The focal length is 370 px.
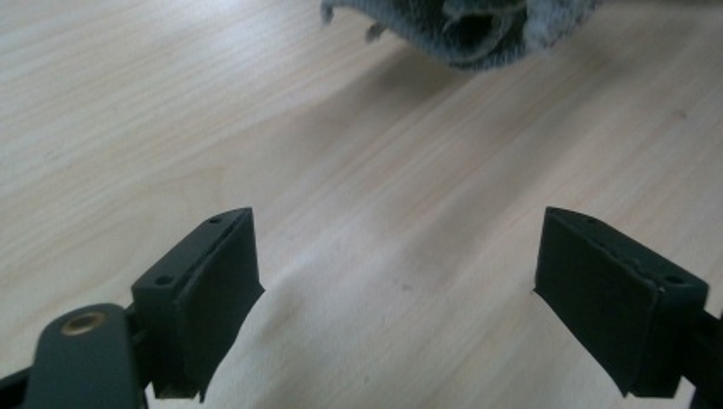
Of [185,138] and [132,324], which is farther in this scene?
[185,138]

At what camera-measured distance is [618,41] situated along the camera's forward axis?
183mm

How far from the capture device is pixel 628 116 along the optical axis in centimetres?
16.3

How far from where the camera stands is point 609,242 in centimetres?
7.2

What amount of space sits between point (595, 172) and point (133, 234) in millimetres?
179

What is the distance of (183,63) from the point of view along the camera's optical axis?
0.549 feet

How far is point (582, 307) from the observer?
0.076 m

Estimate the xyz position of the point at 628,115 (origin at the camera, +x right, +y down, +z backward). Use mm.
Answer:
(118, -40, -163)

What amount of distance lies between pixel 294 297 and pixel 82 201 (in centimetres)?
8.8

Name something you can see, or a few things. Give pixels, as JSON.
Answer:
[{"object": "cloth", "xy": [468, 26]}]

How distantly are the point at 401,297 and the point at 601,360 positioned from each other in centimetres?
6.3

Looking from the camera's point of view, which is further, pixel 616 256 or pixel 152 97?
pixel 152 97

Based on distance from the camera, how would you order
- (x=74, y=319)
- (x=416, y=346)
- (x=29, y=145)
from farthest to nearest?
1. (x=29, y=145)
2. (x=416, y=346)
3. (x=74, y=319)

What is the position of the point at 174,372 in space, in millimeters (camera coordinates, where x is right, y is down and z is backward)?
(-33, 29, -64)

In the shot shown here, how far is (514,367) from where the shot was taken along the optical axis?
0.117m

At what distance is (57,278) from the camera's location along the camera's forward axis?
124mm

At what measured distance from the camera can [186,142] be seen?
0.149m
